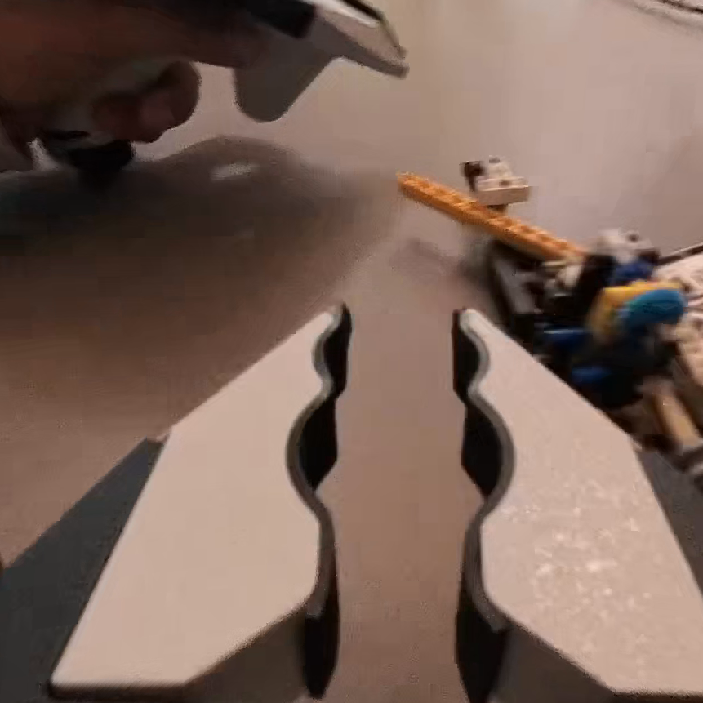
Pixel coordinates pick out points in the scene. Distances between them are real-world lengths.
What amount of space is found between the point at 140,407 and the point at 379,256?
11.8cm

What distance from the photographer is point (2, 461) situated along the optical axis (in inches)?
8.59

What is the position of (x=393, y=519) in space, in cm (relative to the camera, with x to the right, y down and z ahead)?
(1.4, 5.3, 20.5)

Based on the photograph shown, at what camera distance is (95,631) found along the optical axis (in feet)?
0.229

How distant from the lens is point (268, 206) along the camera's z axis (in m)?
0.308

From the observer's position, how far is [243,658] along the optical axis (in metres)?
0.066

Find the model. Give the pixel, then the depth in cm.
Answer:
[596, 309], 20.8 cm

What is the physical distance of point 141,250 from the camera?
286mm

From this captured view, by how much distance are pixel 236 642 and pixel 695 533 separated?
55 millimetres

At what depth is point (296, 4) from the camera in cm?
25.3

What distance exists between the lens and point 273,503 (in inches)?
3.32

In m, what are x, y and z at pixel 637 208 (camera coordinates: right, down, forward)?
(0.141, -0.070, 0.315)

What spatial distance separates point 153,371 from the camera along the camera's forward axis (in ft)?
0.798
